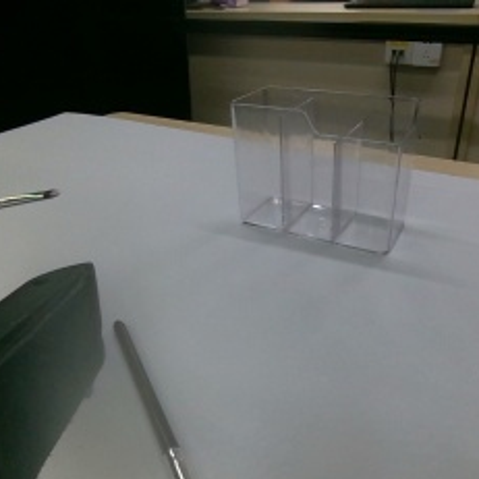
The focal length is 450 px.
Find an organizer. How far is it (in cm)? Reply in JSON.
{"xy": [322, 139], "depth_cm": 30.8}
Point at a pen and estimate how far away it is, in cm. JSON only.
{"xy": [11, 202], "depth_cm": 42.2}
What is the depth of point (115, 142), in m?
0.567
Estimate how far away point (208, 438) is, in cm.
20.6
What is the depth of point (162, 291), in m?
0.301
